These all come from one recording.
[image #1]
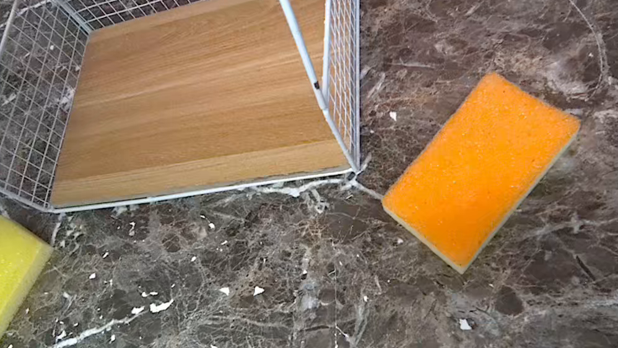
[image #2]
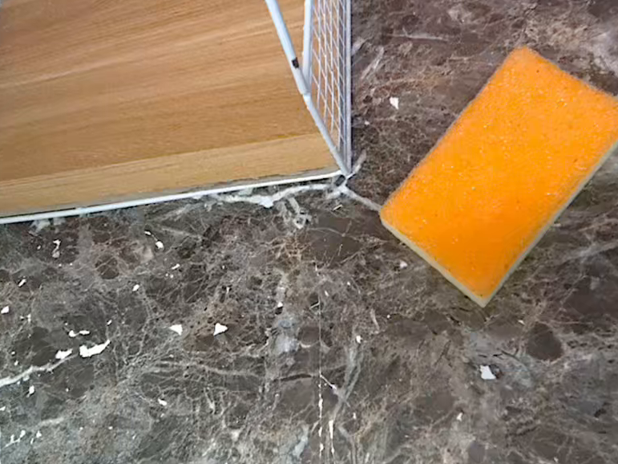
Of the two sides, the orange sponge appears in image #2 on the right.
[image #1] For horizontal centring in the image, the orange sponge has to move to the left.
